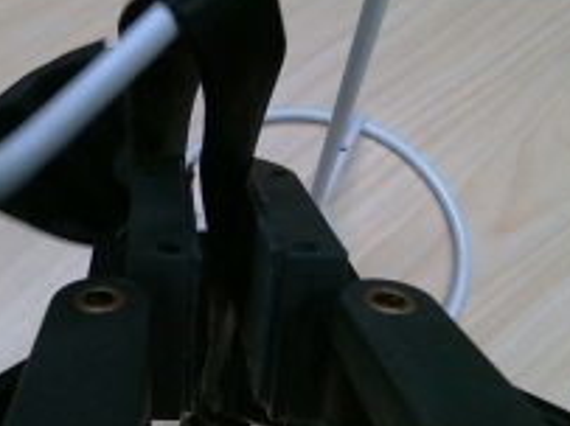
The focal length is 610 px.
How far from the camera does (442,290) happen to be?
0.28 metres

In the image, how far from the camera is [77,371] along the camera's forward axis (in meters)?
0.06

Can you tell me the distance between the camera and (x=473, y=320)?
0.894 feet

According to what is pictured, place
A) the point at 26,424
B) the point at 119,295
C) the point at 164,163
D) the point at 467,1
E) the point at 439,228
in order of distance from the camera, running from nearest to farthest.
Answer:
the point at 26,424
the point at 119,295
the point at 164,163
the point at 439,228
the point at 467,1

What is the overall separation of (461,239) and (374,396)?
8.92 inches

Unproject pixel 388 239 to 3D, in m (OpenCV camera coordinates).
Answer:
(0.044, 0.012, 0.285)

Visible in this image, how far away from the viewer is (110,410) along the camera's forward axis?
0.185ft

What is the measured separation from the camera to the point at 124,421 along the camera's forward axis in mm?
55

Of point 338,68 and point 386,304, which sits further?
point 338,68

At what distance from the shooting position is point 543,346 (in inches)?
10.70

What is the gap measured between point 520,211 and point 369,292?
23.8cm

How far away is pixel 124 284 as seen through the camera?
0.252ft

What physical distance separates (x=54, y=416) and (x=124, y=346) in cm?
1.3

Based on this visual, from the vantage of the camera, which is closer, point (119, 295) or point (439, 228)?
point (119, 295)

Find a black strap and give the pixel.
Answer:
(228,54)

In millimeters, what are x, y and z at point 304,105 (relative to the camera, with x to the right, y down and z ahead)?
(8, -54, 313)

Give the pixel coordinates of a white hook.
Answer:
[37, 127]

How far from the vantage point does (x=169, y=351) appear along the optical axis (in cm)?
8.0

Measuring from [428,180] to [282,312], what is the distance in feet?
0.74
